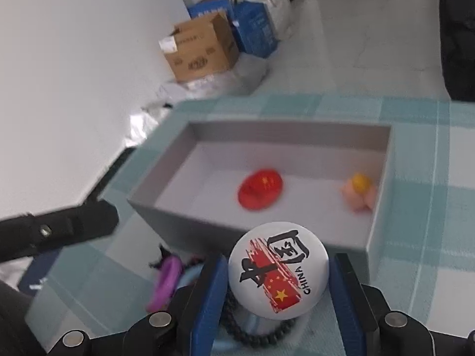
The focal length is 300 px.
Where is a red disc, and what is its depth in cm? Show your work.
Position in the image: (262, 188)
Endpoints: (238, 200), (282, 179)
Apparent size = sqrt((282 - 238)^2 + (200 - 179)^2) = 49 px
Actual size ≈ 4.2 cm
Distance from the camera = focal length * actual size / apparent size = 300 * 4.2 / 49 = 25.7 cm
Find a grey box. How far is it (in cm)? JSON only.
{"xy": [186, 196], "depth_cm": 26.9}
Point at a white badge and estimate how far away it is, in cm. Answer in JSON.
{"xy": [278, 265], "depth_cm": 11.8}
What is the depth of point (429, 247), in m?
0.186
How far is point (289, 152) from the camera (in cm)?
24.5
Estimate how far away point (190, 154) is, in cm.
27.1
